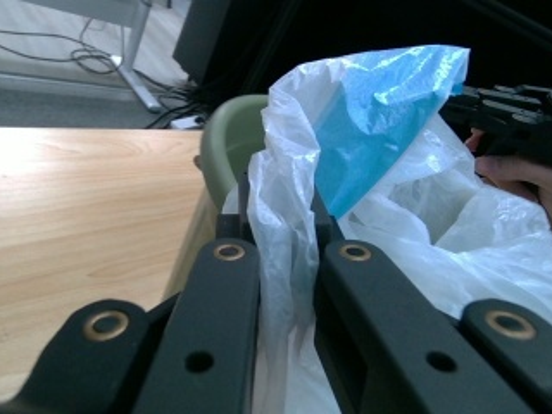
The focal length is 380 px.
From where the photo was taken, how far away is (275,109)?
0.104 meters

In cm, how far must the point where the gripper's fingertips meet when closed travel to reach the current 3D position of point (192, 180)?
38.9

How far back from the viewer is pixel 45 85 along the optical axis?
152.4cm

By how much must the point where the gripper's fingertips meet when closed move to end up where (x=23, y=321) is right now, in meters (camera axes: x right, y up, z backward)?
(-0.176, -0.086, -0.143)

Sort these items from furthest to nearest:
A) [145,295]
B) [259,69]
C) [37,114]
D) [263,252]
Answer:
[259,69]
[37,114]
[145,295]
[263,252]

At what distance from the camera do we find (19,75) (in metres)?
1.482

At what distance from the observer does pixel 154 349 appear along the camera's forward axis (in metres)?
0.061

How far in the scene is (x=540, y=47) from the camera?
1000 mm

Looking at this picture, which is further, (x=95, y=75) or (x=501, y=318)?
(x=95, y=75)

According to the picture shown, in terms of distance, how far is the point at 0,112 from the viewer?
4.213 feet

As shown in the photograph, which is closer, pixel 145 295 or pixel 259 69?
pixel 145 295

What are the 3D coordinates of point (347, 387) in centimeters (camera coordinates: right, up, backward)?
(1.3, -3.3, -6.9)

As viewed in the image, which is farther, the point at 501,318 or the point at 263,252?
the point at 263,252

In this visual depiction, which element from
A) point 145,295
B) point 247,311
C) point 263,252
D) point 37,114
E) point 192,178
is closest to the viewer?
point 247,311

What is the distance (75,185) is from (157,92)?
5.763 feet

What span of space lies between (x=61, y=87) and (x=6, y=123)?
0.387 metres

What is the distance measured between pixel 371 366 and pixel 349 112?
7.8 centimetres

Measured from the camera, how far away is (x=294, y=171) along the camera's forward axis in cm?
9.2

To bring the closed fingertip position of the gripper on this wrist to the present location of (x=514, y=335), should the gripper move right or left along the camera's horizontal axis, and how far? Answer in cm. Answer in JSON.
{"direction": "right", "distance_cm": 3.9}

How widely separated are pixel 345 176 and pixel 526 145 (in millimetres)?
218

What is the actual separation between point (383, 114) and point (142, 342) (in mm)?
96

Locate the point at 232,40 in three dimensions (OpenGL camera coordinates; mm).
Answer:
(-203, 760, -1693)

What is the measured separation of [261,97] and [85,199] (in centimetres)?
23.5

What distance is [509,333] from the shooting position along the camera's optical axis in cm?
5.9

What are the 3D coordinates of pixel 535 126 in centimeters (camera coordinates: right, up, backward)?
(17.6, 5.5, -26.7)

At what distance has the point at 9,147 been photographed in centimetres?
36.2

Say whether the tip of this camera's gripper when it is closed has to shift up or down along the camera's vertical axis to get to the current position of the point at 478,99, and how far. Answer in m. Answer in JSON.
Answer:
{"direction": "up", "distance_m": 0.075}
